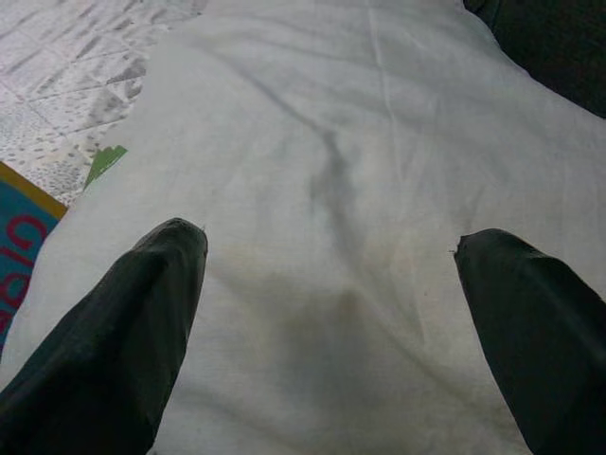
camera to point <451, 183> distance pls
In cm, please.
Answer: About 14.6 centimetres
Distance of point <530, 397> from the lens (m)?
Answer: About 0.073 metres
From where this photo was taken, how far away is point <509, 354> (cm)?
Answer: About 7.9 centimetres
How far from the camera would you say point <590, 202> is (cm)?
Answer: About 14.4 centimetres
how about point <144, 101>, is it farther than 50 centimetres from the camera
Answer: No
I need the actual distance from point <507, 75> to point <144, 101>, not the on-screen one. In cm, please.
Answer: About 21.1 centimetres
